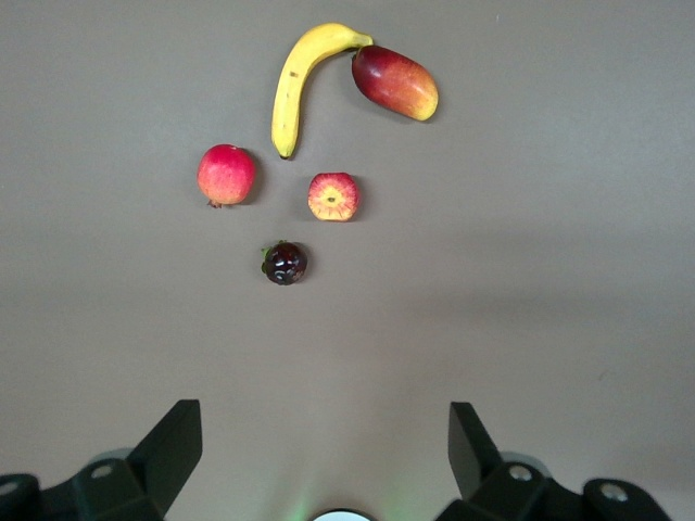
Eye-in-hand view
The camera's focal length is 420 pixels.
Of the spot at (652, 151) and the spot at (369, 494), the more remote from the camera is the spot at (369, 494).
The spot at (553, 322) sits 61.4 cm from the camera.
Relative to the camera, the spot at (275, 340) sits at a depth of 65.3 cm.
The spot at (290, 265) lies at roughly 57.8 cm from the camera.
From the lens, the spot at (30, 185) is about 62.9 cm away.
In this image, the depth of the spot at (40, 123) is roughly 60.9 cm.
